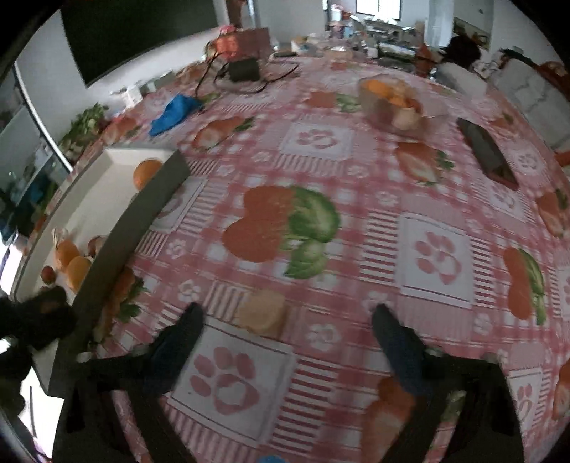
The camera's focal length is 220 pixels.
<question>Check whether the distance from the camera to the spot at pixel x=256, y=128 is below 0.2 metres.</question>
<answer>no</answer>
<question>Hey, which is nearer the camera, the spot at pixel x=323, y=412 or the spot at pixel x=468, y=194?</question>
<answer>the spot at pixel x=323, y=412</answer>
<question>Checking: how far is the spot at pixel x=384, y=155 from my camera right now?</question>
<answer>approx. 0.205 metres</answer>
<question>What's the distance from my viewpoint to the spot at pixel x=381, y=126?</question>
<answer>approx. 0.226 metres</answer>
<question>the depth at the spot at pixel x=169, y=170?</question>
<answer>approx. 0.184 metres</answer>
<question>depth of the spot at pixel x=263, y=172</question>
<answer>approx. 0.201 metres</answer>
